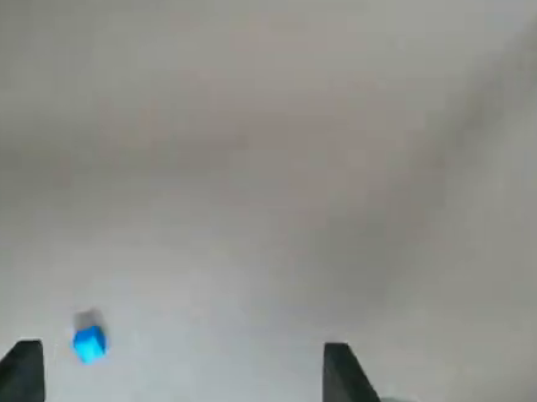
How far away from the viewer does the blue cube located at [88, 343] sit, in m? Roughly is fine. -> Roughly 0.39 m from the viewpoint.
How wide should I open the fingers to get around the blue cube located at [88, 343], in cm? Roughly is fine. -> That'd be about 3 cm.
